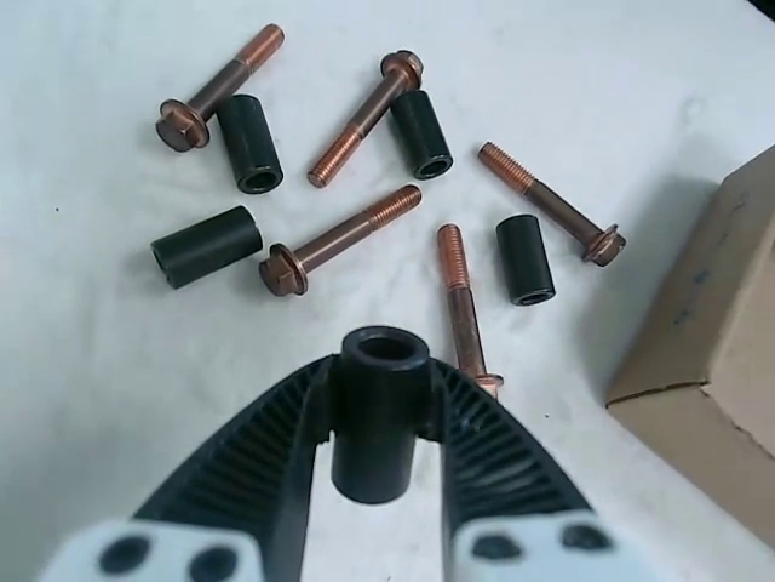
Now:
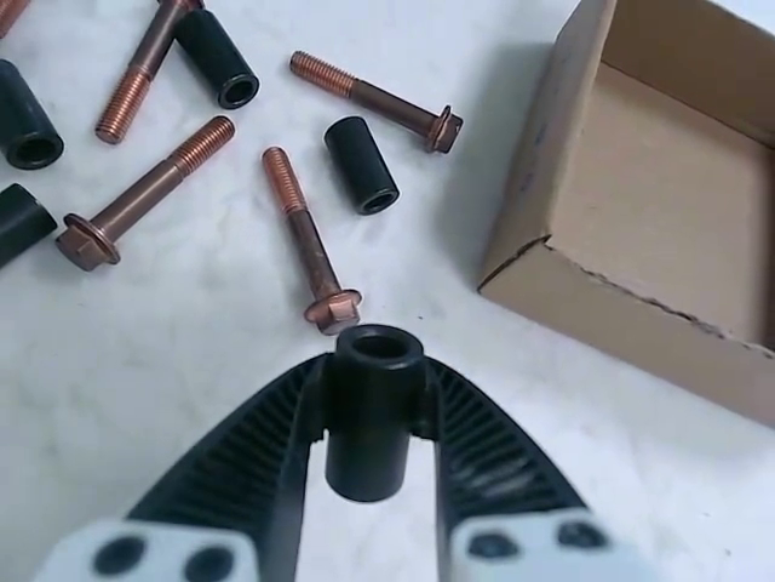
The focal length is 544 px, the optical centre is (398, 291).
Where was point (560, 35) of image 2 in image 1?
[728, 179]
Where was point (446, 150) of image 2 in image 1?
[602, 264]
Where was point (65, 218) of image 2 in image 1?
[274, 246]
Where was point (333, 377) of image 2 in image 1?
on the gripper
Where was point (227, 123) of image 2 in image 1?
[416, 192]
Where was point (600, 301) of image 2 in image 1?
[736, 457]
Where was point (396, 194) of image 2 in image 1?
[551, 295]
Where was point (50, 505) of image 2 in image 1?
hidden
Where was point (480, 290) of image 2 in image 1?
[608, 406]
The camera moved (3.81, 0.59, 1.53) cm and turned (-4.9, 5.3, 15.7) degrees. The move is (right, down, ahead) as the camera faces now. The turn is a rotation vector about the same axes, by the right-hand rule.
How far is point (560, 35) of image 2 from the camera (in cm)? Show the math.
Match in image 1: (728, 179)
Lens distortion: small
Without the rotation = (728, 179) rotated by (4.9, -5.3, -15.7) degrees = (624, 59)
Shift in x = 624 − 560 = 64 px
Pixels from centre = 624 − 398 = 226 px
Depth = (focal length × move right − pixels from centre × move ahead) / shift = (544 × 3.81 − 226 × 1.53) / 64 = (2072.64 − 345.78) / 64 = 1726.86 / 64 = 27.0 cm
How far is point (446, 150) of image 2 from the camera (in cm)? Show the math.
Match in image 1: (602, 264)
Lens distortion: small
Without the rotation = (602, 264) rotated by (4.9, -5.3, -15.7) degrees = (528, 172)
Shift in x = 528 − 446 = 82 px
Pixels from centre = 528 − 398 = 130 px
Depth = (focal length × move right − pixels from centre × move ahead) / shift = (544 × 3.81 − 130 × 1.53) / 82 = (2072.64 − 198.9) / 82 = 1873.74 / 82 = 22.9 cm
